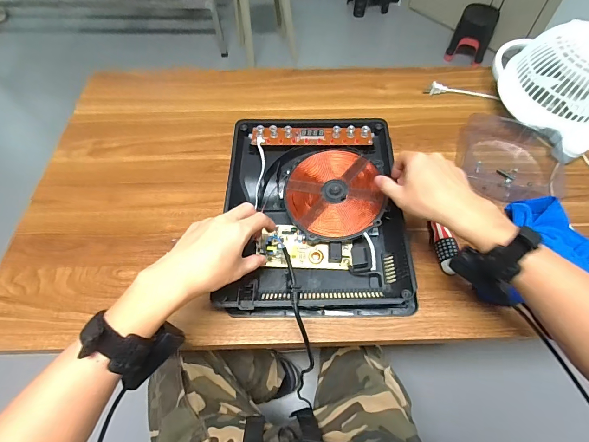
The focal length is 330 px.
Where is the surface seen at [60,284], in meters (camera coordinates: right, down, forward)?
(-0.353, 0.097, 0.524)

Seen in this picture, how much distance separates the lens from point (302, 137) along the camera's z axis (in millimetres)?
584

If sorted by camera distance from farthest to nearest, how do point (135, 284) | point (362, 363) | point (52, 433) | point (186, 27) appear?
point (186, 27)
point (362, 363)
point (135, 284)
point (52, 433)

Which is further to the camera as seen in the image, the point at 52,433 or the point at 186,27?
the point at 186,27

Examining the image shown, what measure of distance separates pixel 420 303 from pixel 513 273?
17.6 centimetres

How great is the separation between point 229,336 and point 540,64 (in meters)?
0.727

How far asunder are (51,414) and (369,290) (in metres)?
0.364

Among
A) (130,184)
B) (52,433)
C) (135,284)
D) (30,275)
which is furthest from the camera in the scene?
(130,184)

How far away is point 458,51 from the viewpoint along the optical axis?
1.992m

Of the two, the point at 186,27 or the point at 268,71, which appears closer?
the point at 268,71

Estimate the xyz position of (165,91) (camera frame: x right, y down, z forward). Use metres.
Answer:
(-0.284, -0.284, 0.754)

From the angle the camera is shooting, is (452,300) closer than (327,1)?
Yes

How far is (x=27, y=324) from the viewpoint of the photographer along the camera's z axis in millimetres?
499

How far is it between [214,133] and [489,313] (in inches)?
22.94

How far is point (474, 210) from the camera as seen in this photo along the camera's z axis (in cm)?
35.0

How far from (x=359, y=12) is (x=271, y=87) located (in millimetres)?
2117

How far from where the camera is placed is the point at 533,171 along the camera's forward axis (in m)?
0.600

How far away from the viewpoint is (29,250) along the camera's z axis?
1.805ft

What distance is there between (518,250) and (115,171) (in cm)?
62.8

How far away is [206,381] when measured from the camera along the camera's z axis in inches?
25.05

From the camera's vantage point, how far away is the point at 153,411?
2.068 ft

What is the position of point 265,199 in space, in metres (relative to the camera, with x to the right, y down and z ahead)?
(-0.048, -0.035, 0.561)

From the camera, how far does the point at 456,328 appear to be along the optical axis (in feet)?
1.507
